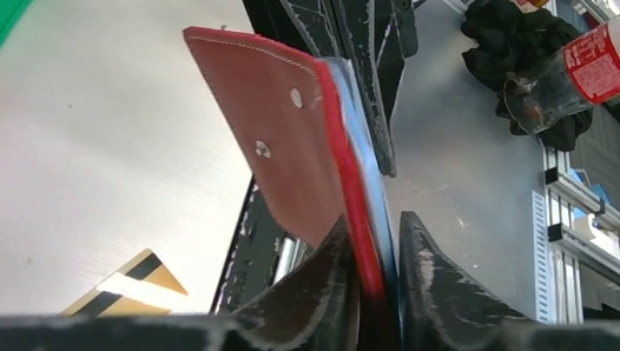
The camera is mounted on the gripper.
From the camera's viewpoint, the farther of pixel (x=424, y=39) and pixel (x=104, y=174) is pixel (x=424, y=39).
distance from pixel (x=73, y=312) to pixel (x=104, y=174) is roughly 11.4 cm
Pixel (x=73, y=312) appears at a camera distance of 41.3 cm.
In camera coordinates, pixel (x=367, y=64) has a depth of 17.6 cm.
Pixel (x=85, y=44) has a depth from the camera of 49.1 cm.
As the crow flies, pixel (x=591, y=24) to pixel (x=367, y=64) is 144.4 cm.
